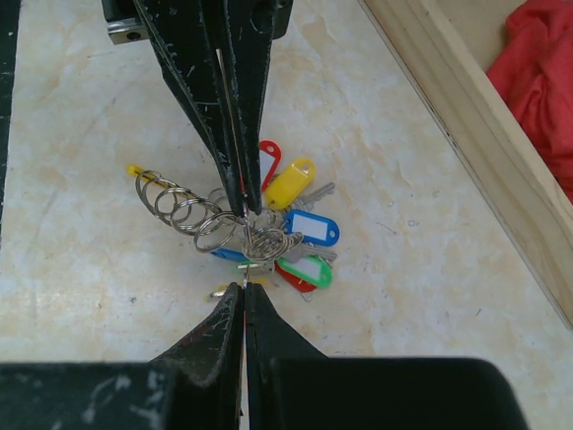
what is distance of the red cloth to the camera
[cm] 32.0
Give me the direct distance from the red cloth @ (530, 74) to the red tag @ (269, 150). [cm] 22.9
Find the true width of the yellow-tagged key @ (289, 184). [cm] 2.2
